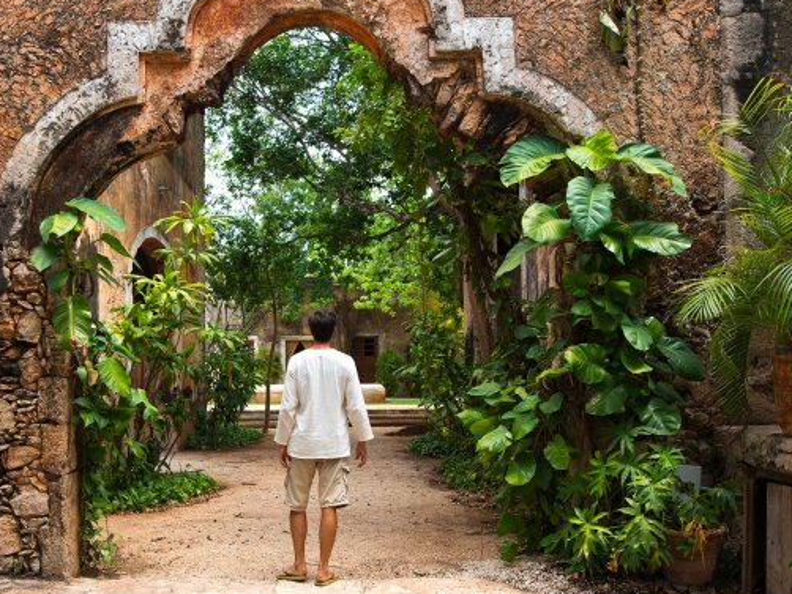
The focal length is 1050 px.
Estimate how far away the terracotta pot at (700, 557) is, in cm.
497.3
